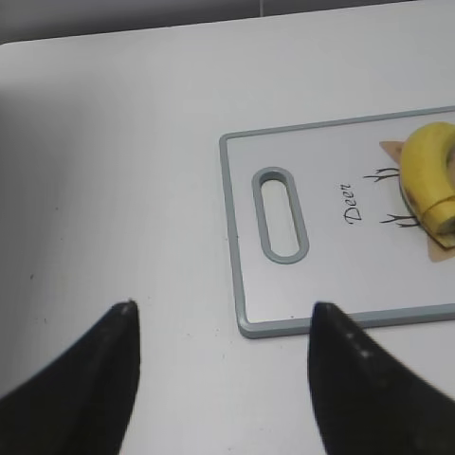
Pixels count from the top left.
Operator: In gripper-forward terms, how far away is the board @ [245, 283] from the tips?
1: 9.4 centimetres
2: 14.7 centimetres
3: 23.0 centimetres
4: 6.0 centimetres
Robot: 3
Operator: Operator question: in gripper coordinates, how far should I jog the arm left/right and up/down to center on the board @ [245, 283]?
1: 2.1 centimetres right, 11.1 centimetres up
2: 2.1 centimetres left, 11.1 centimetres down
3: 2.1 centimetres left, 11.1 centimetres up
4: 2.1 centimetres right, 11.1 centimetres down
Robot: 4
